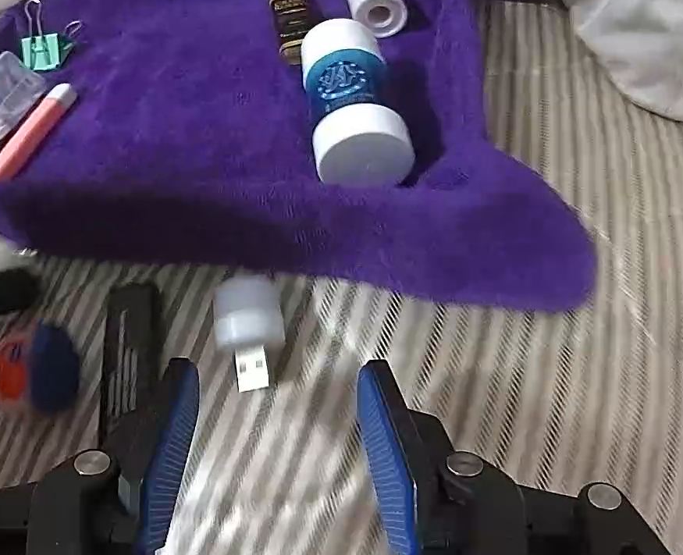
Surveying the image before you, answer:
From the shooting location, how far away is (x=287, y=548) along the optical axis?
0.133 m

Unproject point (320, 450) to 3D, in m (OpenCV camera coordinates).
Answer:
(-0.006, 0.055, 0.147)

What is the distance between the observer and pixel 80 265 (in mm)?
191

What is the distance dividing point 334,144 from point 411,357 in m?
0.077

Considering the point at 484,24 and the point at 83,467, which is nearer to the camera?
the point at 83,467

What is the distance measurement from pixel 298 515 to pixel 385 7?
23.1cm

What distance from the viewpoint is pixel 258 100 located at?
0.220 m

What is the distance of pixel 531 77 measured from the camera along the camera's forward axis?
217mm

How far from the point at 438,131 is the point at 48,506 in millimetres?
186

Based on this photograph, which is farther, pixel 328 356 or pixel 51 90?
pixel 51 90

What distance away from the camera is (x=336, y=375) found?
0.522ft

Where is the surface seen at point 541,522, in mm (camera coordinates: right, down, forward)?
(35, 42, 70)

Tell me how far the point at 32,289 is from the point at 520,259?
194 millimetres

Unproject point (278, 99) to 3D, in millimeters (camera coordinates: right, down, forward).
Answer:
(-29, -86, 219)

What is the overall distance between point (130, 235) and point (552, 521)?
16.9 centimetres

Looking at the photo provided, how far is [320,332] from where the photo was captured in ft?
0.546

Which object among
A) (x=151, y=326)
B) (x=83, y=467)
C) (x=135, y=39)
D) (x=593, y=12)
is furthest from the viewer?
(x=135, y=39)

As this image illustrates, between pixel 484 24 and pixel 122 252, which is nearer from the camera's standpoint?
pixel 122 252

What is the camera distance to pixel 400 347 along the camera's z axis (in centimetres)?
16.0

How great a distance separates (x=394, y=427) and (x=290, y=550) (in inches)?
2.77

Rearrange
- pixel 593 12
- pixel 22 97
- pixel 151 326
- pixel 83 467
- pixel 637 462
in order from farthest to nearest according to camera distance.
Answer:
pixel 22 97 > pixel 593 12 > pixel 151 326 > pixel 637 462 > pixel 83 467

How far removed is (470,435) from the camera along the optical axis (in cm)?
14.4

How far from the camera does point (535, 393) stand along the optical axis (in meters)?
0.148
